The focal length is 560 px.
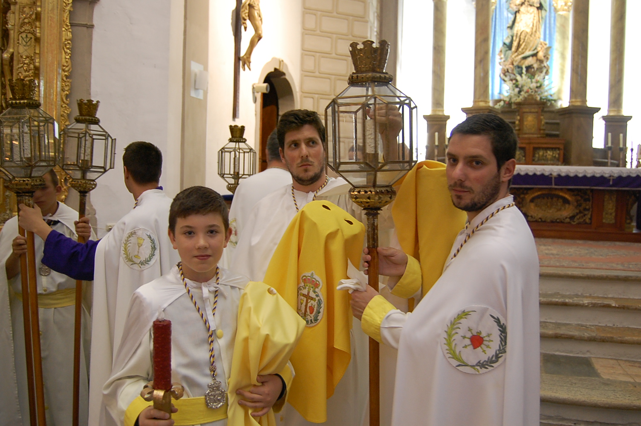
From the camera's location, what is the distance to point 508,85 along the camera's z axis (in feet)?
39.4

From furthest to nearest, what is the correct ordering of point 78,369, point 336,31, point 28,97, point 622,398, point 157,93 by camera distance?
point 336,31 > point 157,93 > point 622,398 > point 78,369 > point 28,97

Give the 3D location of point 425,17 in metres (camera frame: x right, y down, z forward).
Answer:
(2.56, -4.77, 13.67)

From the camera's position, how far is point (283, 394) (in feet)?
5.94

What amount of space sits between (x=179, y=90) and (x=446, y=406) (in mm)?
4431

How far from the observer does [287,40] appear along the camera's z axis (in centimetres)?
909

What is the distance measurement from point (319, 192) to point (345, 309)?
71 centimetres

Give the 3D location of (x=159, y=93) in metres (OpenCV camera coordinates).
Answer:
(-1.46, -1.09, 5.10)

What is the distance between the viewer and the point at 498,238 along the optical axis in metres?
1.74

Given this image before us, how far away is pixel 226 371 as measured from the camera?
1.76 metres

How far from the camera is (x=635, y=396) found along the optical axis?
371 cm

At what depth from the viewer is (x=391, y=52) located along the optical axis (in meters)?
11.8

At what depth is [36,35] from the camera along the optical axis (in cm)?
445

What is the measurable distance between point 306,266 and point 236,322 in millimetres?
357

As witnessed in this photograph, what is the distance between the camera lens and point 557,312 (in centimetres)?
488

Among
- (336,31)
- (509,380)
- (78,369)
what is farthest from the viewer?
(336,31)

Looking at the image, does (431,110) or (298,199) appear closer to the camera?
(298,199)

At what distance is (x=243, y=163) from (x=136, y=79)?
124cm

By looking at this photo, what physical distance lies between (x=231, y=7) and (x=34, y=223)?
200 inches

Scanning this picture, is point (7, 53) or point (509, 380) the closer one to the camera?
point (509, 380)

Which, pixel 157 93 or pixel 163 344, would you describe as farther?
pixel 157 93

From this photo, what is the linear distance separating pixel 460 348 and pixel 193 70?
4642 mm

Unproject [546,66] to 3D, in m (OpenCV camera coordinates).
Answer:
(4.73, -3.07, 11.74)
